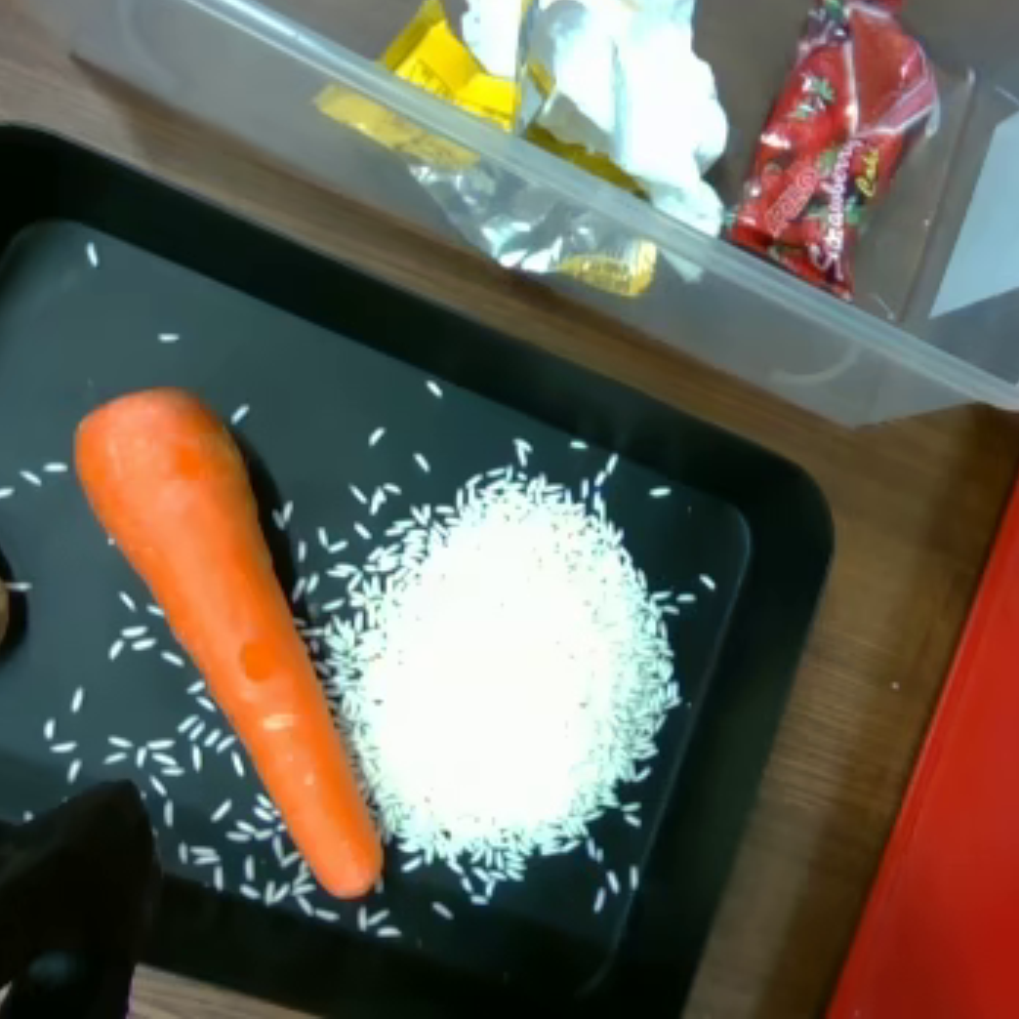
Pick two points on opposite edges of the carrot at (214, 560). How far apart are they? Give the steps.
Physical size ≈ 13.3 cm
Edge pixels: (117, 400), (371, 818)
Size in pixels = √((371 − 117)² + (818 − 400)²) = 489 px
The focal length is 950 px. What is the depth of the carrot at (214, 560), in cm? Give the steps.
Distance from the camera = focal length × physical size / size in pixels = 950 × 13.3 / 489 = 25.8 cm
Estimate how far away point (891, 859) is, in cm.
32.5
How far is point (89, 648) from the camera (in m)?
0.27
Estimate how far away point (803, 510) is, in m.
0.29
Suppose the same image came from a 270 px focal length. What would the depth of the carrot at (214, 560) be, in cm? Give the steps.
Distance from the camera = focal length × physical size / size in pixels = 270 × 13.3 / 489 = 7.3 cm
